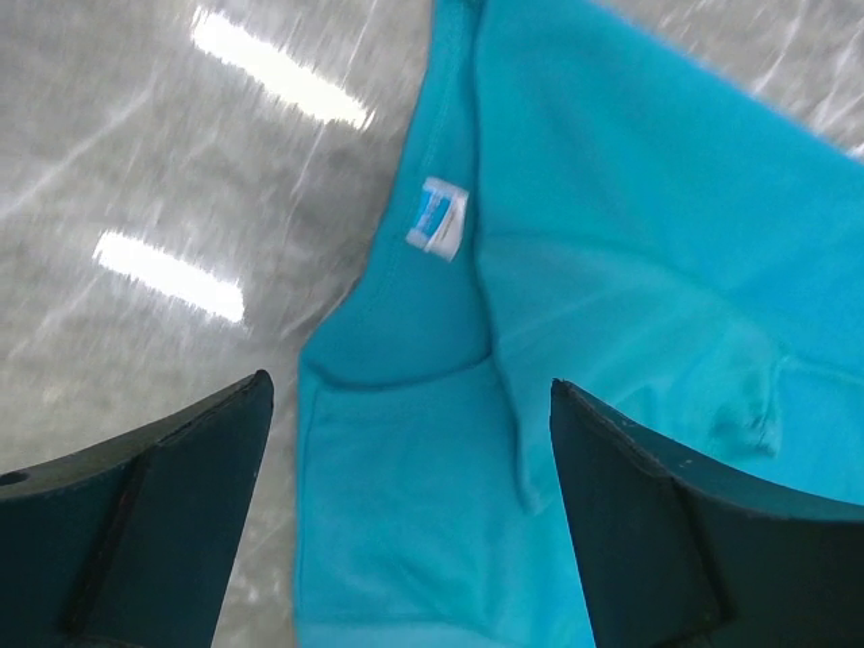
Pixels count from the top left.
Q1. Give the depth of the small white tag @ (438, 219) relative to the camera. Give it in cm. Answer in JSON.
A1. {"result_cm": 22.3}

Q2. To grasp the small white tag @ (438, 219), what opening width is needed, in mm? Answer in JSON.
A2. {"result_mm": 21}

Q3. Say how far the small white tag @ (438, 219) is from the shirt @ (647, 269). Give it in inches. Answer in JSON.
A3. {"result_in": 4.0}

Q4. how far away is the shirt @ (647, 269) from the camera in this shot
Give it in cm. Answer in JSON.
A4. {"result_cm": 24.7}

